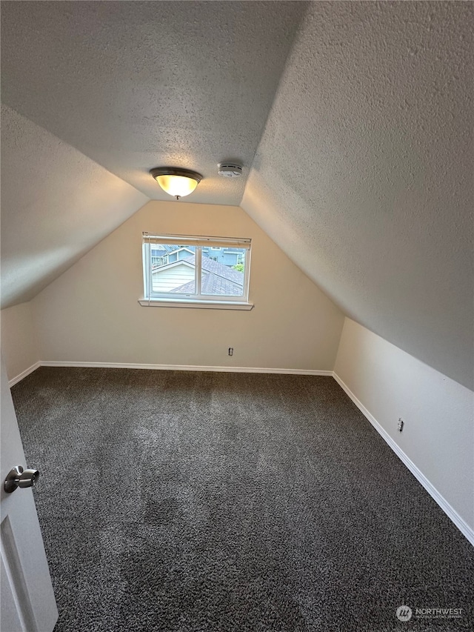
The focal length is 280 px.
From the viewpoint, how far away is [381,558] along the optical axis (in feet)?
4.74

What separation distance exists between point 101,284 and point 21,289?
711mm

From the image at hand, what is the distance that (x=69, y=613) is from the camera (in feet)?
3.83

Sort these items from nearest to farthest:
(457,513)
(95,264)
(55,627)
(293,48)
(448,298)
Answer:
(293,48), (448,298), (55,627), (457,513), (95,264)

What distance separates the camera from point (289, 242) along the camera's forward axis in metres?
2.19

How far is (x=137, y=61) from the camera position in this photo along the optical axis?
628mm

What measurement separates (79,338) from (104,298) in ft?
1.83

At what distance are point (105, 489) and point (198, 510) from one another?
61 centimetres

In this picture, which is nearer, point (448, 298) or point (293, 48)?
point (293, 48)

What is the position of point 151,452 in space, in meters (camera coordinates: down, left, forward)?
(1.02, 0.64, 2.07)

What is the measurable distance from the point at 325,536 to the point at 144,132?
2.12 metres

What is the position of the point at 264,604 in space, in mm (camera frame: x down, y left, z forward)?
(1279, -123, 1235)

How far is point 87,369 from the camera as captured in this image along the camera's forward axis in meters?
3.17

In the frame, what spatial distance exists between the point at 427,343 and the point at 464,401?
505mm

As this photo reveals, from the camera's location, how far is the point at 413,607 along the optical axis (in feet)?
4.12

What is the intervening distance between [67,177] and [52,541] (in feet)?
5.95

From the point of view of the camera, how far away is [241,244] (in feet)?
9.57

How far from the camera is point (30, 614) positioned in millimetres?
905

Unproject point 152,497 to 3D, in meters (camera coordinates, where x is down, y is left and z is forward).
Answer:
(1.12, 0.52, 1.71)

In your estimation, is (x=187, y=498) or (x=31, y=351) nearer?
(x=187, y=498)

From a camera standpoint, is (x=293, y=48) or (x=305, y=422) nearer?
(x=293, y=48)

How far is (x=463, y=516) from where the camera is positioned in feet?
5.34

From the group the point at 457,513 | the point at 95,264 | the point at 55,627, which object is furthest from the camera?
the point at 95,264
